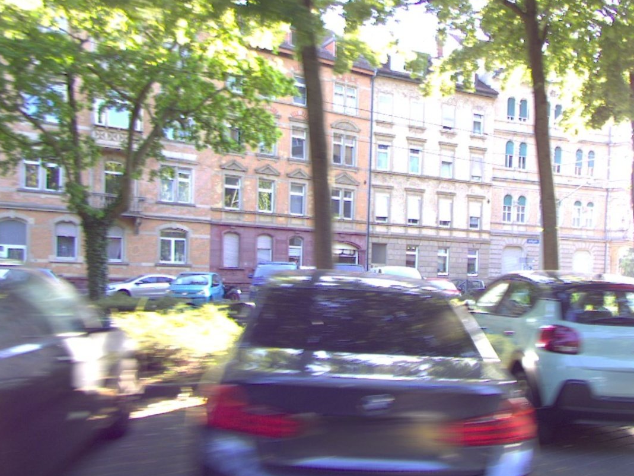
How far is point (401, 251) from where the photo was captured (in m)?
43.5

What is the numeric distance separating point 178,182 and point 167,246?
3.80 meters

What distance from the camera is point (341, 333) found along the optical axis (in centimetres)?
309

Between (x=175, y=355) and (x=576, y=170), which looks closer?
(x=175, y=355)

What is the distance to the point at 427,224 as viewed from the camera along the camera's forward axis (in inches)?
1748

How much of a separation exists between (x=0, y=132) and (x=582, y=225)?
44.4m

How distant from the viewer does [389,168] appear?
4312 centimetres

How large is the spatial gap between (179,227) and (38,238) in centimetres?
763

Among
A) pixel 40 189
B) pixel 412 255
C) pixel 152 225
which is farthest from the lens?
pixel 412 255

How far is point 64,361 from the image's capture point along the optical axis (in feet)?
11.4

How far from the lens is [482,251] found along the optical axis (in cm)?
4628

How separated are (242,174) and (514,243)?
77.2ft

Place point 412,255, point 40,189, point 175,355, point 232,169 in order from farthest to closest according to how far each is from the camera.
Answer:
1. point 412,255
2. point 232,169
3. point 40,189
4. point 175,355

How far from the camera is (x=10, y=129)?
2131 cm

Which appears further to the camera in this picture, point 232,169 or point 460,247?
point 460,247

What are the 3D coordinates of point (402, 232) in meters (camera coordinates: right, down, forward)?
(6.43, -0.38, 43.44)

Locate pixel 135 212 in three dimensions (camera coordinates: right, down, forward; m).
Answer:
(-10.15, -1.35, 33.79)

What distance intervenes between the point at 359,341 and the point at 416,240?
4180 centimetres

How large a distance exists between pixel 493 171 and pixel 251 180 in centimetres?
2044

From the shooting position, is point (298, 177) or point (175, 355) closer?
point (175, 355)

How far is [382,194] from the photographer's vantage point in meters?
43.0

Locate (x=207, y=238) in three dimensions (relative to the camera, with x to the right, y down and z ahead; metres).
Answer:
(-6.72, 0.07, 36.69)

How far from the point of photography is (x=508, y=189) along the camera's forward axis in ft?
155
